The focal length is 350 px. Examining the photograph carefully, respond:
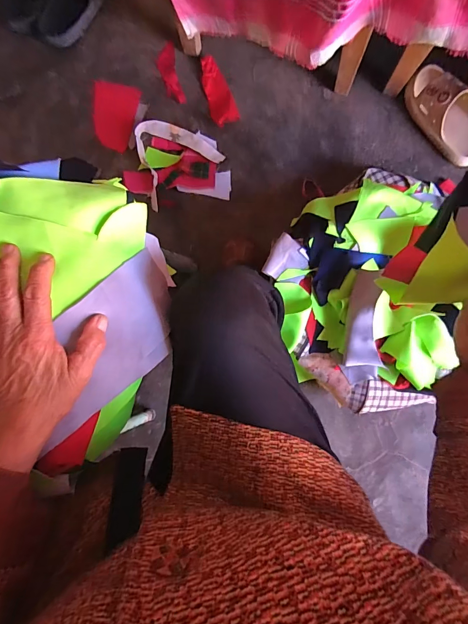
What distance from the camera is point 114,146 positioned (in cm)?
79.5

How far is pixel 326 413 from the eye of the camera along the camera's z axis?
763 mm

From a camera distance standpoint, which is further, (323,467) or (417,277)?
(417,277)

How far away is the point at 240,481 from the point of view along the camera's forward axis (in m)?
0.333

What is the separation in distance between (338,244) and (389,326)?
18.3 cm

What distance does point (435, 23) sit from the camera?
458 millimetres

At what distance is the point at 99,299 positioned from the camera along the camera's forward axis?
334 mm

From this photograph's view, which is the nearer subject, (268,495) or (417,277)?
(268,495)

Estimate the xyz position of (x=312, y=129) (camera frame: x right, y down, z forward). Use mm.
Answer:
(173, -399, 767)

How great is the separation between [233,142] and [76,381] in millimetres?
661

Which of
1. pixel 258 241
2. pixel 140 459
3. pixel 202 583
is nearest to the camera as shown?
pixel 202 583

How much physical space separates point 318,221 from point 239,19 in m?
0.382

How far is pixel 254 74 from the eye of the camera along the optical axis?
79.0 centimetres

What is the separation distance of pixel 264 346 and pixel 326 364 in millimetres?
383

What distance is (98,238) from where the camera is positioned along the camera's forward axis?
1.137ft

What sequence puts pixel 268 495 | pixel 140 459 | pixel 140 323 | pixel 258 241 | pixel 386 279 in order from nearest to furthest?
pixel 268 495 < pixel 140 323 < pixel 140 459 < pixel 386 279 < pixel 258 241

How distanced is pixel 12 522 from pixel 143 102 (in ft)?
2.697

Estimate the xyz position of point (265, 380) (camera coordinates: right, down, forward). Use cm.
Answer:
(3.0, 6.5, 33.6)

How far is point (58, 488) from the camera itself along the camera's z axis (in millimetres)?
348

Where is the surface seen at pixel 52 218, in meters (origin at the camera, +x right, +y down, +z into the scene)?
(-0.170, -0.088, 0.337)

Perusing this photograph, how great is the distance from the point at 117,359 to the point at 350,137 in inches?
28.01

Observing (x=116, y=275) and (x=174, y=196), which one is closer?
(x=116, y=275)

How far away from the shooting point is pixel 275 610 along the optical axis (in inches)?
7.67
